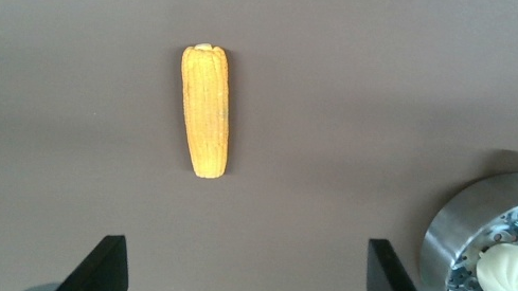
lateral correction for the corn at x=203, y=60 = left
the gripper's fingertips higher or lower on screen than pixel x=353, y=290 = higher
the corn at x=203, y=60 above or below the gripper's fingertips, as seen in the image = above
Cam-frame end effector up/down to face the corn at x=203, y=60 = up
